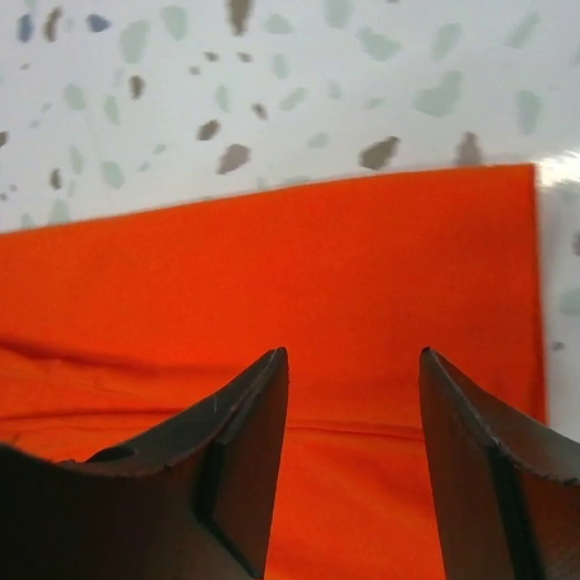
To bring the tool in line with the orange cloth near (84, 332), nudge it left.
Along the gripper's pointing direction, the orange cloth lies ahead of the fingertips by 9.6 cm.
